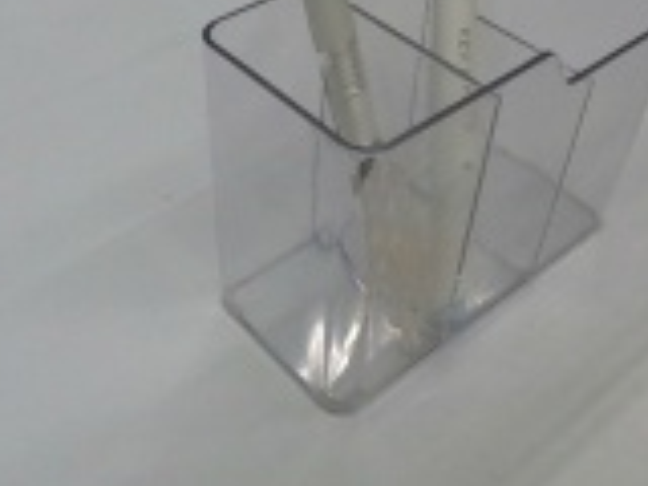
Estimate the distance from the camera to the holder at <451, 196>. Answer in a sentence.
Answer:
I'd estimate 218 mm.
Tell me how far into the scene point <427, 483> sits, measured from the camera. Tell me briefly.
Answer:
About 246 mm.
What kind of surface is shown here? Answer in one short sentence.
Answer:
It is a plain, pale, whitish surface.
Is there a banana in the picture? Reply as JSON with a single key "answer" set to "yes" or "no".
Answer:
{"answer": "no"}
What's the depth of point <597, 419> in this frame? Tell me briefly.
Answer:
About 262 mm from the camera.
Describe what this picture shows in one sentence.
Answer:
A clear plastic container with divided sections stands on a pale surface, with two whitish stick-like objects upright inside it.
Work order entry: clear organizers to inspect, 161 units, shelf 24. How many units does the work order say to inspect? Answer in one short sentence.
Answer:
The work order says to inspect 161 units.
